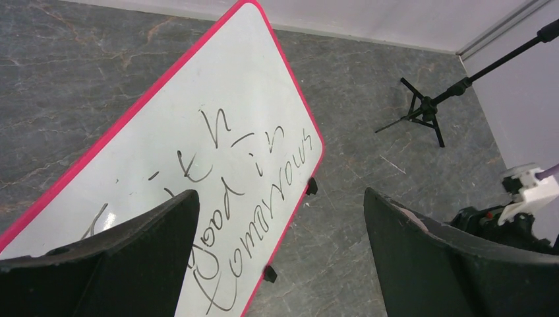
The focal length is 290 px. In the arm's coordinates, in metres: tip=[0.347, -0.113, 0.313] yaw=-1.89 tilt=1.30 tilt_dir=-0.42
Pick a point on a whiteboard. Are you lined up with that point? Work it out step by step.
Whiteboard: pixel (216, 135)
Going straight down, the gripper lands at: (221, 242)
Error right in the image ≈ -0.022 m
Error up in the image ≈ 0.102 m
Image right, in the arm's axes = (cos(yaw), sin(yaw)) = (cos(-1.89), sin(-1.89)) = (-0.314, -0.949)
Image up, in the arm's axes = (-sin(yaw), cos(yaw)) = (0.949, -0.314)
Move = error right × image right + error up × image up = -0.022 × (-0.314, -0.949) + 0.102 × (0.949, -0.314) = (0.104, -0.011) m
Target = tip + move = (0.347, -0.113) + (0.104, -0.011) = (0.451, -0.124) m
Distance to move = √(0.104² + (-0.011)²) = 0.105 m
Lined up (within 0.02 m)? 0.105 ≥ 0.02, so no
